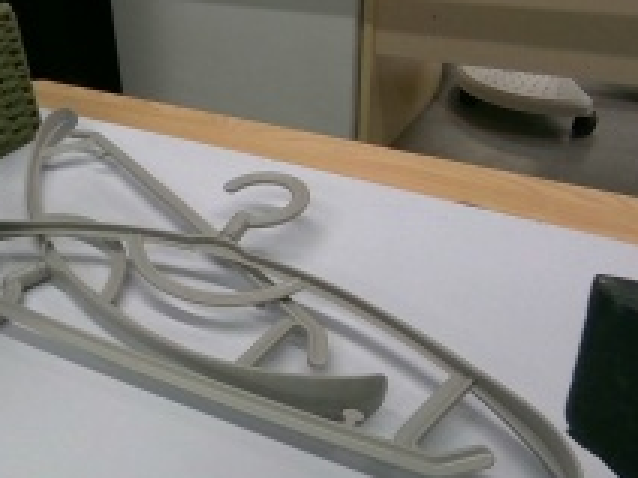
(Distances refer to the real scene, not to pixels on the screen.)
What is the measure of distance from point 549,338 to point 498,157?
1509 mm

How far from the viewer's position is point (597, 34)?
138.8cm

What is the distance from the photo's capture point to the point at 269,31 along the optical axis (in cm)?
162.5

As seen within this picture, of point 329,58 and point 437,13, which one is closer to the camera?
point 437,13

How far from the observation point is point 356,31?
61.14 inches

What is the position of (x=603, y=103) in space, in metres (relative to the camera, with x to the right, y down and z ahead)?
(0.800, -0.389, 2.073)

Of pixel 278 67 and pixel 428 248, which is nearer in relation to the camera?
pixel 428 248

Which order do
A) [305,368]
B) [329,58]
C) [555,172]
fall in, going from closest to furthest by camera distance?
[305,368]
[329,58]
[555,172]

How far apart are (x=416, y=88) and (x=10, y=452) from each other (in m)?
1.798

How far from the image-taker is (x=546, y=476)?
0.296 m

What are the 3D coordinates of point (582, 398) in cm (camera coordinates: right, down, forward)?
(3.3, 2.1, 9.2)

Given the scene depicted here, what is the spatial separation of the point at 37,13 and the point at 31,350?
1339mm

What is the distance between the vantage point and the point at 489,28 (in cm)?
145.4

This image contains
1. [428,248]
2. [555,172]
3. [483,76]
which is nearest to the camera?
[428,248]

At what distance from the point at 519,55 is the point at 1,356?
4.396ft

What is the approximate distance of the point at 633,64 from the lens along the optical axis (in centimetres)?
139.5

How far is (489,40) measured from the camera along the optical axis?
1.467 metres

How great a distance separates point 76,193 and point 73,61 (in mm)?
1221

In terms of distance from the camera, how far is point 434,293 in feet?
1.304

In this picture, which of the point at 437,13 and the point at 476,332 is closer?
the point at 476,332

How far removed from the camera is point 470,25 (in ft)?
4.806

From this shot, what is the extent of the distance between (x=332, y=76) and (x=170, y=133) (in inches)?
42.28

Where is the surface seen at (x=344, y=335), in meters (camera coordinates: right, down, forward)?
(0.012, 0.053, 0.365)
